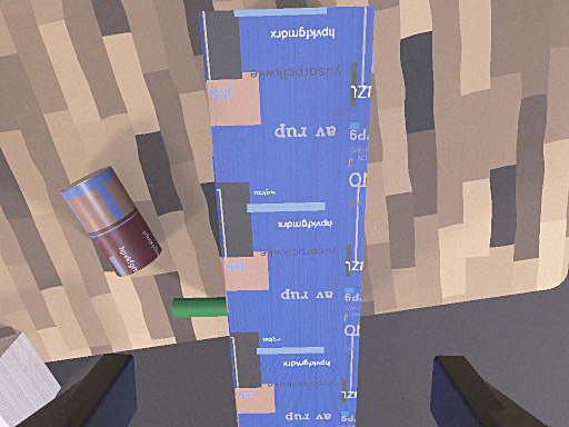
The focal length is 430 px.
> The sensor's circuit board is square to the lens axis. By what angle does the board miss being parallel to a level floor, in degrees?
23 degrees
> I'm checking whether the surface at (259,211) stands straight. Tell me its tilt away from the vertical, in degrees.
90 degrees
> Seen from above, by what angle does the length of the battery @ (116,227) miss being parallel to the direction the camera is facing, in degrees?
24 degrees
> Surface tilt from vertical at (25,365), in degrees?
0 degrees
